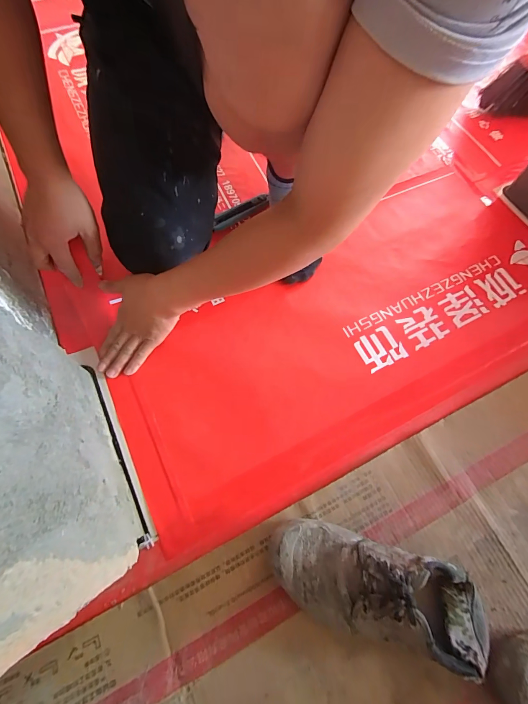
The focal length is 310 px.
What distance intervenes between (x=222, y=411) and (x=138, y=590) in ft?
0.782

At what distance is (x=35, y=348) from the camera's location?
0.346m

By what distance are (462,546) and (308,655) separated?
9.31 inches

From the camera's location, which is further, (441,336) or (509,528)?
(441,336)

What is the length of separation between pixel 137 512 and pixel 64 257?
14.24 inches

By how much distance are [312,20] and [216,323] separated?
394 mm

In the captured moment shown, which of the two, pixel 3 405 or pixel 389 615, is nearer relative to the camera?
pixel 3 405

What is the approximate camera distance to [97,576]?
26.8cm

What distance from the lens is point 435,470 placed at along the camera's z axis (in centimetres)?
44.6

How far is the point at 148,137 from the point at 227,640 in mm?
606

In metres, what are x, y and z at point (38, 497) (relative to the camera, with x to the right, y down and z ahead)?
(-0.174, 0.112, 0.240)

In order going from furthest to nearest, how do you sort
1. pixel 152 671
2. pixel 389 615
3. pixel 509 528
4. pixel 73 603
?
pixel 509 528
pixel 152 671
pixel 389 615
pixel 73 603

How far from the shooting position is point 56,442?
299 millimetres

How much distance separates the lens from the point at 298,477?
43.3cm

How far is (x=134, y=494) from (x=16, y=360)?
23.2 cm

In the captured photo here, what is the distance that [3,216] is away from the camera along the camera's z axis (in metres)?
0.506

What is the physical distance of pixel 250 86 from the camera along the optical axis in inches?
7.49

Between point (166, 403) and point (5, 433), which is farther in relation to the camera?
point (166, 403)

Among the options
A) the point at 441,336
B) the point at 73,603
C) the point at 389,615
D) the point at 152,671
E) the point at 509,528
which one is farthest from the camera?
the point at 441,336

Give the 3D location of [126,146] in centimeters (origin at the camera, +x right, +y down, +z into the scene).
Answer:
(-17.3, -25.8, 39.2)

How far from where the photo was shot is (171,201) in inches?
16.30

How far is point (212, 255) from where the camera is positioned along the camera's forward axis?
0.384 meters

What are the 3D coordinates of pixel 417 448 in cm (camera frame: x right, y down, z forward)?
(22.6, 14.2, 45.8)
